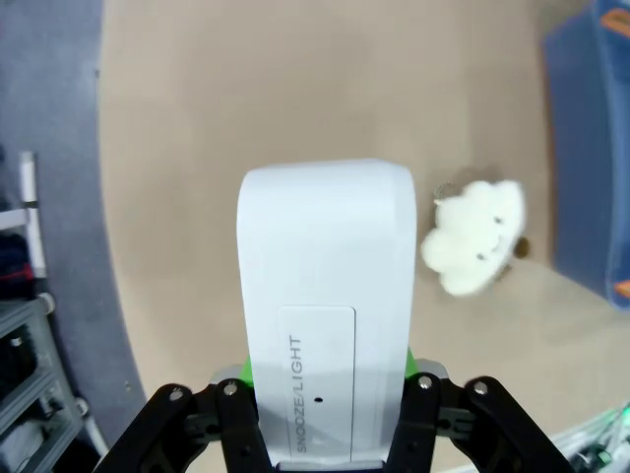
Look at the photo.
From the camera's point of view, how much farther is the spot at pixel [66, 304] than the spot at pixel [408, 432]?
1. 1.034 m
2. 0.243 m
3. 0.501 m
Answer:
1
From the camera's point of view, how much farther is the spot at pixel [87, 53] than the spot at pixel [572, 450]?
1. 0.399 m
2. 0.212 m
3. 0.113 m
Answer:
1
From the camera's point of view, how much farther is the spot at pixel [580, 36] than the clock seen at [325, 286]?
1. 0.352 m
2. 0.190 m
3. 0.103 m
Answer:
3
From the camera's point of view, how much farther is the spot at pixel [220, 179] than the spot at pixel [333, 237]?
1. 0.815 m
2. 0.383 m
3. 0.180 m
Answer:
3
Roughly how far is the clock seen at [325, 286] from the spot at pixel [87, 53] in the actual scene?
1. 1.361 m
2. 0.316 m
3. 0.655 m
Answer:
1
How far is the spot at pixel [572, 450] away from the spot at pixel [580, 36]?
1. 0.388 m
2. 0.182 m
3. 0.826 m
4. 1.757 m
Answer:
3
